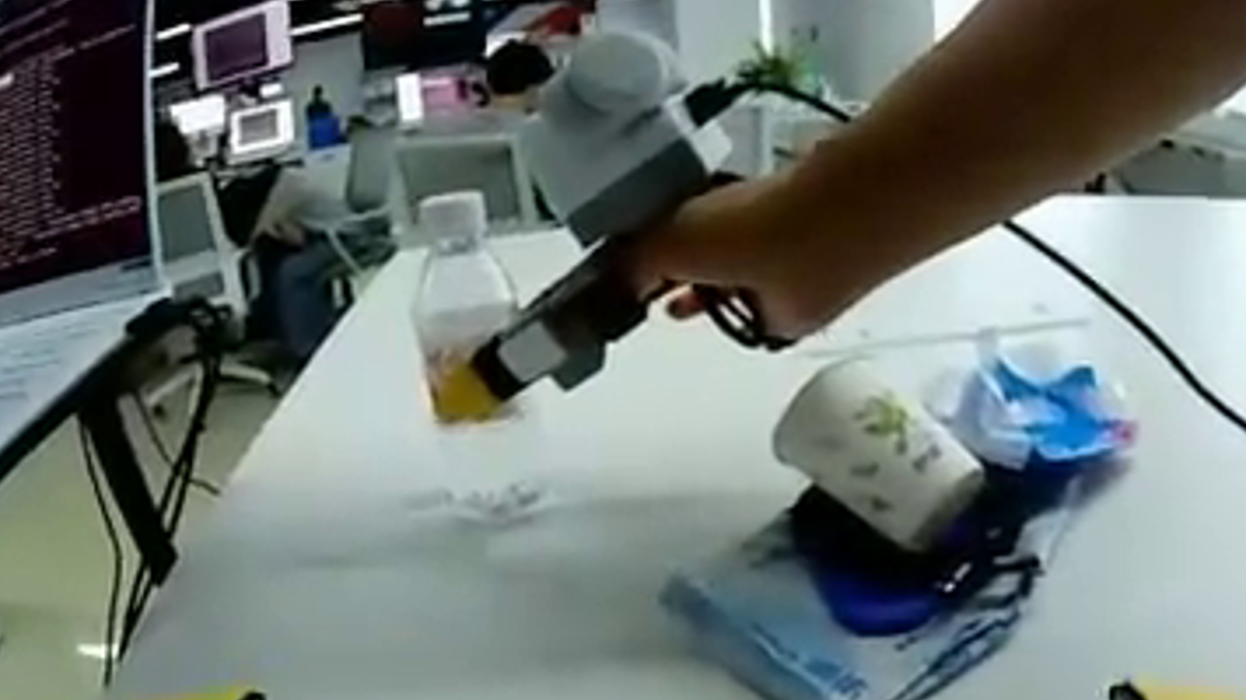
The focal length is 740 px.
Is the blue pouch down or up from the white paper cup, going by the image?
down

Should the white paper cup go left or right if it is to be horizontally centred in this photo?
left

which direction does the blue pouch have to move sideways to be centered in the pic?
left

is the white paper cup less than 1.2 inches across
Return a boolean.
false

